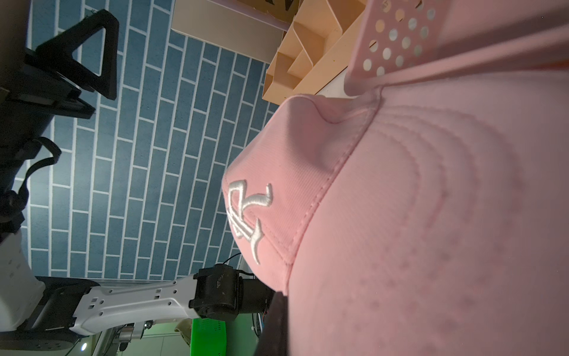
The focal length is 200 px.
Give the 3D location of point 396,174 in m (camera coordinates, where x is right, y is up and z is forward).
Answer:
(0.034, 0.003, 0.062)

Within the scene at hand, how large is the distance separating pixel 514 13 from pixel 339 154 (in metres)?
0.177

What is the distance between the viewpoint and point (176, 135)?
577mm

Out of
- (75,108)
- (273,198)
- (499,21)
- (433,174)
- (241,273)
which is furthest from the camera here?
(241,273)

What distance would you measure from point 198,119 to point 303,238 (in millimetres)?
598

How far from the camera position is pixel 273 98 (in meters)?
0.466

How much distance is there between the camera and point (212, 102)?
58.3cm

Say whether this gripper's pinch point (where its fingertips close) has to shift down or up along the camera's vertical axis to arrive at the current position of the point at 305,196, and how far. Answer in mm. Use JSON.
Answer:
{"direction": "up", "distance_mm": 45}

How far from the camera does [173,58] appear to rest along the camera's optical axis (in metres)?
0.522

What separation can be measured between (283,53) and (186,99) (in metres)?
0.316

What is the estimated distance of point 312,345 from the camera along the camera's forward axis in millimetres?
60

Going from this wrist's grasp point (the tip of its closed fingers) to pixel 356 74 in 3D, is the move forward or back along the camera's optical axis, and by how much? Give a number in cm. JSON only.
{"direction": "forward", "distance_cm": 8.1}

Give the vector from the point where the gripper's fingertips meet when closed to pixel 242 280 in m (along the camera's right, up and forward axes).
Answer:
(-0.087, -0.126, 0.297)

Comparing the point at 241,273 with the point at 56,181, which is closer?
the point at 241,273

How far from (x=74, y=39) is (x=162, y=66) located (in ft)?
1.287

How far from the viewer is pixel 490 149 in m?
0.049

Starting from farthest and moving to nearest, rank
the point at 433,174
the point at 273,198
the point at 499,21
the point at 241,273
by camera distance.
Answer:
the point at 241,273
the point at 499,21
the point at 273,198
the point at 433,174

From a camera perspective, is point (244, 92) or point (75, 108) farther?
point (244, 92)

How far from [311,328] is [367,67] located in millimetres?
192

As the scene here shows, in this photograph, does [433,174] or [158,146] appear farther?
[158,146]

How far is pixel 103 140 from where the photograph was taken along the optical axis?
52.0 cm

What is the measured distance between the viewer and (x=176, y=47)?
1.693 feet

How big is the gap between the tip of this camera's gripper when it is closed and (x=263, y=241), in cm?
2.8

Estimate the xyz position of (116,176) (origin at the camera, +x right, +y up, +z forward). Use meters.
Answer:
(-0.475, 0.020, 0.556)

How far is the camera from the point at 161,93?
0.534 meters

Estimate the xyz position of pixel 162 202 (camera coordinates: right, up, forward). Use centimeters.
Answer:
(-38.5, -5.2, 61.8)

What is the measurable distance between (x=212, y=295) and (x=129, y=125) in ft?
1.545
